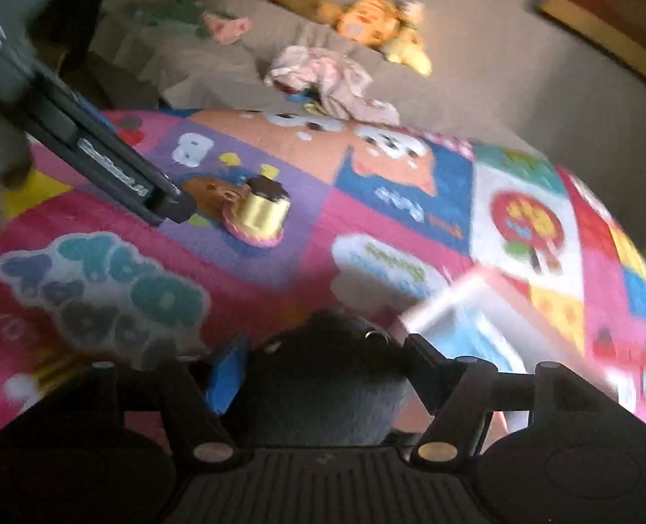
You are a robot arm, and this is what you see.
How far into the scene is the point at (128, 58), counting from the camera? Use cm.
123.3
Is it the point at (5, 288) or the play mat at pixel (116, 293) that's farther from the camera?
play mat at pixel (116, 293)
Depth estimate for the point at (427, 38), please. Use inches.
53.9
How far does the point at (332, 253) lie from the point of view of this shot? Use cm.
36.2
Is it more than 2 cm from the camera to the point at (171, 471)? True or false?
True
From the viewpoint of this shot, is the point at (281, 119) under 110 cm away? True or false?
True
